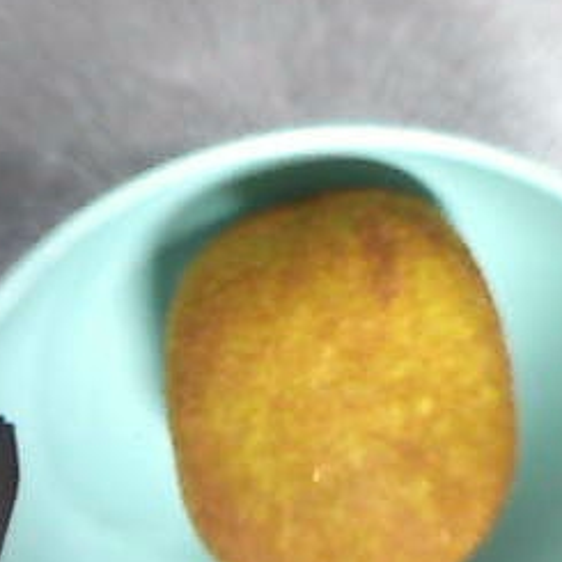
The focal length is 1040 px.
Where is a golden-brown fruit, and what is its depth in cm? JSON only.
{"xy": [340, 402], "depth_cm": 15.6}
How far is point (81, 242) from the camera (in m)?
0.149
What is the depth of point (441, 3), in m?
0.184
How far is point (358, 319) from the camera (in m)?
0.156
